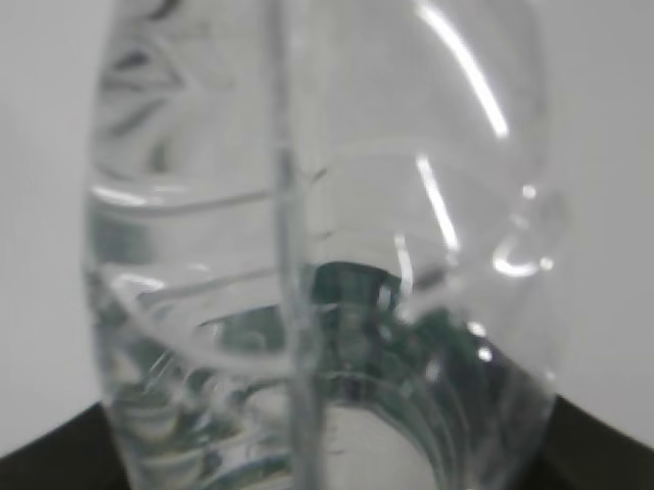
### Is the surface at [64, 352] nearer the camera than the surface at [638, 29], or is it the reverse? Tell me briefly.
The surface at [638, 29].

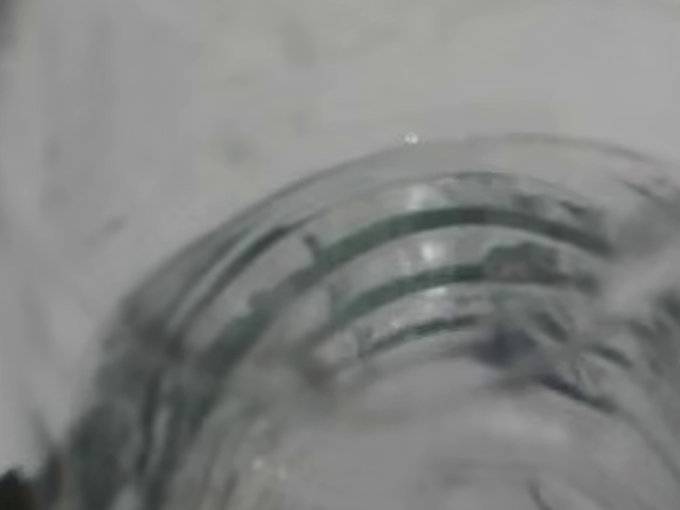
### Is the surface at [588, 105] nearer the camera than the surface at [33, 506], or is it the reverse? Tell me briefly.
The surface at [33, 506].

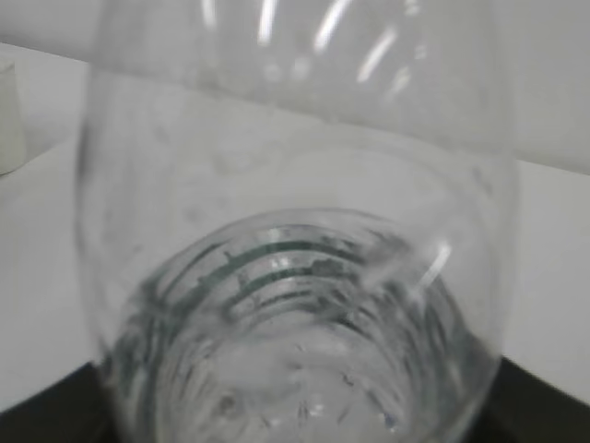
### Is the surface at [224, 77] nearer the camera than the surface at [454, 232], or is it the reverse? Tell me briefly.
The surface at [454, 232].

